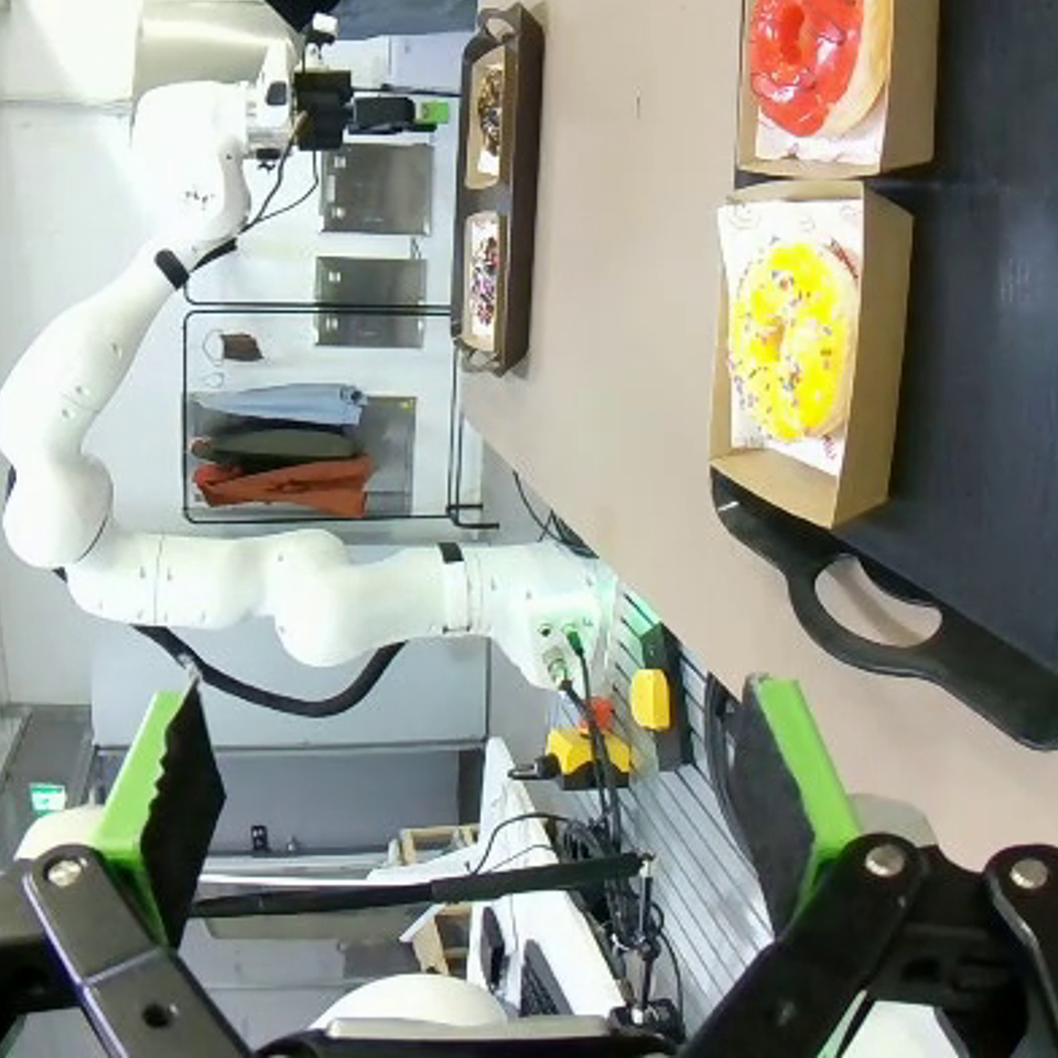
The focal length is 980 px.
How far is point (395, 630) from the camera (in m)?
1.132
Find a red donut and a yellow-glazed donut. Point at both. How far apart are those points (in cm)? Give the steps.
Red donut: at (805, 31), depth ≈ 38.7 cm
Yellow-glazed donut: at (792, 303), depth ≈ 41.8 cm
Gap in the image plane ≈ 11.9 cm
Depth gap = 41.8 - 38.7 = 3.1 cm
Distance = √(gap in the image plane² + depth gap²) = √(11.9² + 3.1²) = 12.3 cm
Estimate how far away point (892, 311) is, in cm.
38.2
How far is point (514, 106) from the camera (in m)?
0.925
